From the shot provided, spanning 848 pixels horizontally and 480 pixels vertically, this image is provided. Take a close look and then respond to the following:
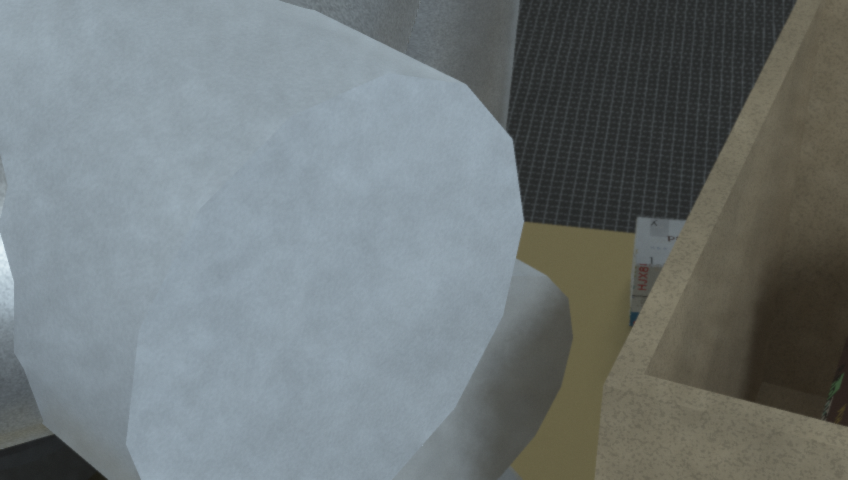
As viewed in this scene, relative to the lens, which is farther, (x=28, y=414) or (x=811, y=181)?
(x=811, y=181)

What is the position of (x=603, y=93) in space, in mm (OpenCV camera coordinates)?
(303, -247, 2678)

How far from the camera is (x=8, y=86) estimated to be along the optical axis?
287 mm

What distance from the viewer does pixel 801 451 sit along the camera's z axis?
0.440 metres

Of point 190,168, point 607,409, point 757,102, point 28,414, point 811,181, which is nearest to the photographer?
point 190,168

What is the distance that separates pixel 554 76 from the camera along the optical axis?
107.33 inches

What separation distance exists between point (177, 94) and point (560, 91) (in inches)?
95.93

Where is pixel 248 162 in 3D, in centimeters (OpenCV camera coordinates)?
(-2.9, -1.3, 25.8)

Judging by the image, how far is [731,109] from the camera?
8.652 ft

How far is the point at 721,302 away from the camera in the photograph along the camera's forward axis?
583mm

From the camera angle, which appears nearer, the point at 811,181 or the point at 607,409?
the point at 607,409

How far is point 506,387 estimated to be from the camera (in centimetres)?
59.4

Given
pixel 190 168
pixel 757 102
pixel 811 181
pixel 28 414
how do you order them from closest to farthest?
pixel 190 168, pixel 28 414, pixel 757 102, pixel 811 181

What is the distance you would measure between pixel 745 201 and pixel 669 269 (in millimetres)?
92

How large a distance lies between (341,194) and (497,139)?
4.1cm

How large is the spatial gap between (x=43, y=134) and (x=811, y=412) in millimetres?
570

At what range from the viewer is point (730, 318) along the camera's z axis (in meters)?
0.619

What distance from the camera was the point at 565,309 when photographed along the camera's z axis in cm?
60.1

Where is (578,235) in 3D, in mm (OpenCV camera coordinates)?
(88, -3, 908)

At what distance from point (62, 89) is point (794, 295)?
54.1cm

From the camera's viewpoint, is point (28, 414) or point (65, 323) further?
point (28, 414)

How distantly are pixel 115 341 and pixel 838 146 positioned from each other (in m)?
0.512

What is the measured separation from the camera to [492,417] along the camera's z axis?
0.596 m
